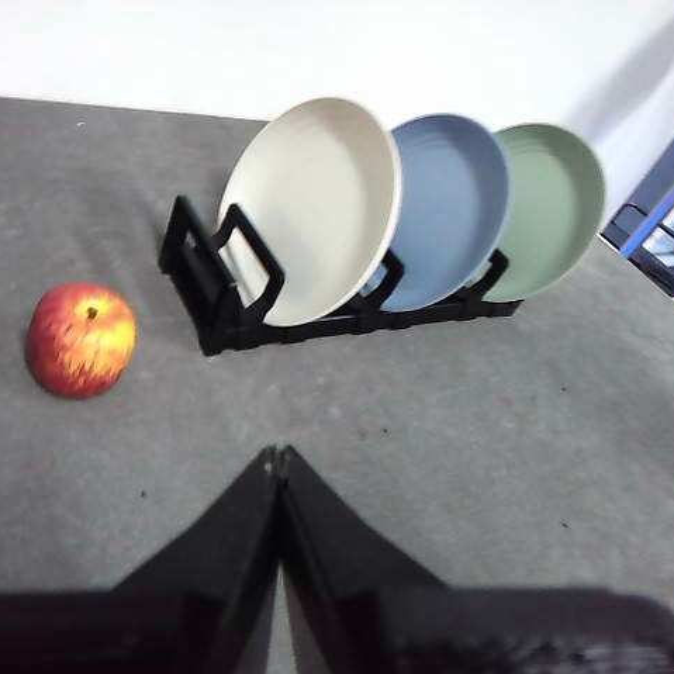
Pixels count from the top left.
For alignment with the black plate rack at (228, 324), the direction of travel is left.
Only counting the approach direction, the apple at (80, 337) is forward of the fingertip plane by 28 cm.
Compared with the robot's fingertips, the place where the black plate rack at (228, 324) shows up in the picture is higher.
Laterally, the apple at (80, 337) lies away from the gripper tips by 13 cm to the left.
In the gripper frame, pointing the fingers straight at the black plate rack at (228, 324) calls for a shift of 4 cm to the left and 10 cm down.
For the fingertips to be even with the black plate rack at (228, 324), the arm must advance 38 cm.
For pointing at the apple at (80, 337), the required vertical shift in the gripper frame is down.
